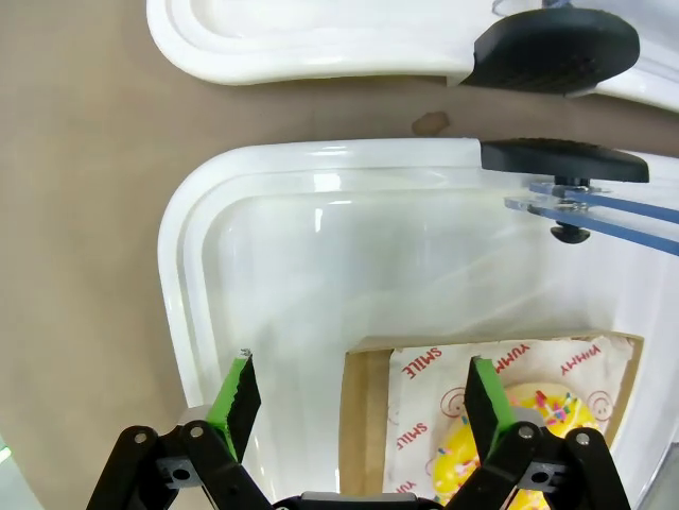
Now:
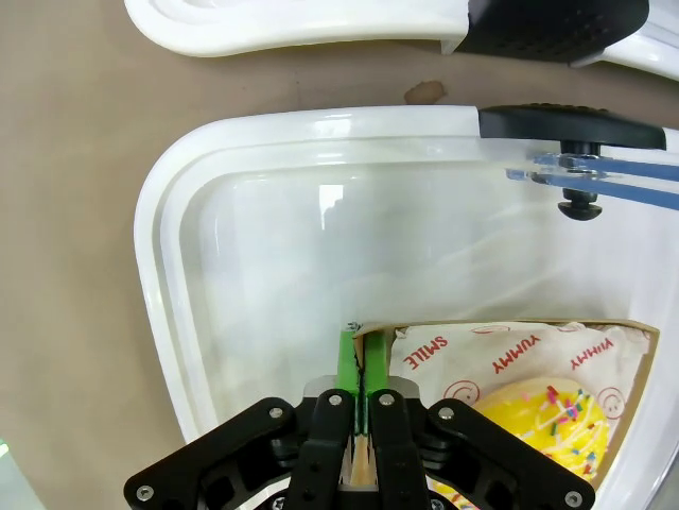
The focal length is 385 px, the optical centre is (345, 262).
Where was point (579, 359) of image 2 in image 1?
[569, 365]
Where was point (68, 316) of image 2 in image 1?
[85, 323]
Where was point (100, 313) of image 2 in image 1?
[117, 322]
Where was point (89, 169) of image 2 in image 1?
[109, 185]
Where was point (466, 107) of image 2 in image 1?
[469, 140]
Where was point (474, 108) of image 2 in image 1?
[477, 141]
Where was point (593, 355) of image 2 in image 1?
[582, 361]
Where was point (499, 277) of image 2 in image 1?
[494, 293]
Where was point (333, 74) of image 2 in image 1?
[345, 104]
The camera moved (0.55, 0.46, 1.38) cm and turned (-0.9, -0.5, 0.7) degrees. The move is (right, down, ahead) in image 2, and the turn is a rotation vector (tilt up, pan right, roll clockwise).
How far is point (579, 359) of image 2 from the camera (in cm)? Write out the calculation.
In image 1: (569, 365)
Lens distortion: too large to triangulate
Estimated depth ~ 15.3 cm
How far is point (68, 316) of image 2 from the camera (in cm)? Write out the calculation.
In image 1: (85, 323)
Lens distortion: too large to triangulate
Estimated depth ~ 17.4 cm
